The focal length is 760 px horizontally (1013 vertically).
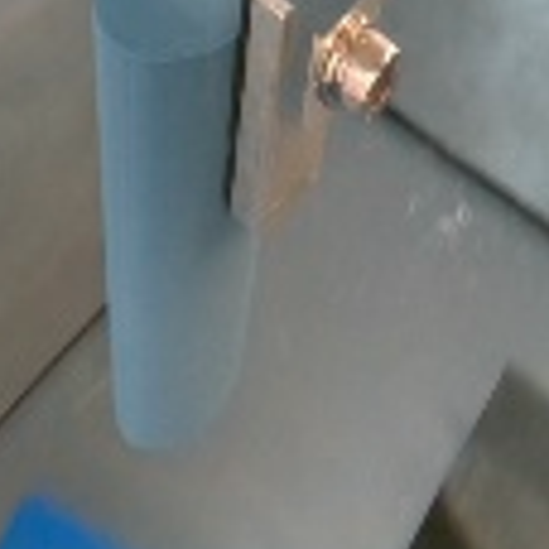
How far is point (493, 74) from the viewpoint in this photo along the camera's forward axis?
563mm

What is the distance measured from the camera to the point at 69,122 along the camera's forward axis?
0.452 metres

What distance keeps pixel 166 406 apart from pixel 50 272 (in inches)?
11.25

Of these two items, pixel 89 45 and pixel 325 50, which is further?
pixel 89 45

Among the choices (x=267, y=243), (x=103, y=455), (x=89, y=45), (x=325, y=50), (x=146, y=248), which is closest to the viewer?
(x=325, y=50)

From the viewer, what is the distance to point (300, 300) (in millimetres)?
502

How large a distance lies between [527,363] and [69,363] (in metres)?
0.287

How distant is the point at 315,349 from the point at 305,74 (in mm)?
373

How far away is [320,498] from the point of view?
43.9 centimetres

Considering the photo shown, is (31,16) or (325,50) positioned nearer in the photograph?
(325,50)

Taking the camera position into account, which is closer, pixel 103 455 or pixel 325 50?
pixel 325 50

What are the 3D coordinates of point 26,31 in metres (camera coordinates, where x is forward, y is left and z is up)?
(0.432, 0.148, 0.109)

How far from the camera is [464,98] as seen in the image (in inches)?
22.44

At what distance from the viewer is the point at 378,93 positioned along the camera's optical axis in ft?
0.377

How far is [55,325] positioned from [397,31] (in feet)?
1.010

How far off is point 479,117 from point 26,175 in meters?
0.323

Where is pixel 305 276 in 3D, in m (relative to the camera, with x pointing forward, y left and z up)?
(0.512, -0.019, -0.001)

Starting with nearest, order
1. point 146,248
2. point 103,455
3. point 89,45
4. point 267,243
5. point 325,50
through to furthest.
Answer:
point 325,50 < point 146,248 < point 103,455 < point 89,45 < point 267,243

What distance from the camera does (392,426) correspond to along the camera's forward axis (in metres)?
0.468

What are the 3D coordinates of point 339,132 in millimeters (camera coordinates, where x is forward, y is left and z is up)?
(580, -46, 80)

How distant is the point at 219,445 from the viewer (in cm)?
44.6

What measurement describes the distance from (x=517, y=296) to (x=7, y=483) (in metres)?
0.339

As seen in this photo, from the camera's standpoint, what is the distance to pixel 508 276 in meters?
0.534
